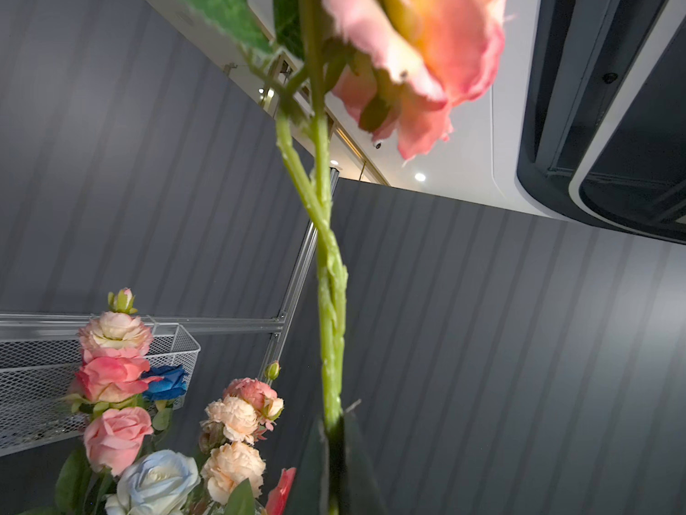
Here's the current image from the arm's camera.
Which is closest to the camera between point (12, 475) and point (404, 411)?
point (12, 475)
If I drew a straight line from point (598, 344) to point (404, 411), how long would it be in cm? Roughly is fine. Leave out the unit.
44
Depth estimate for point (587, 11), please. In cm, please. Roughly is fine. Leave out the unit.
189
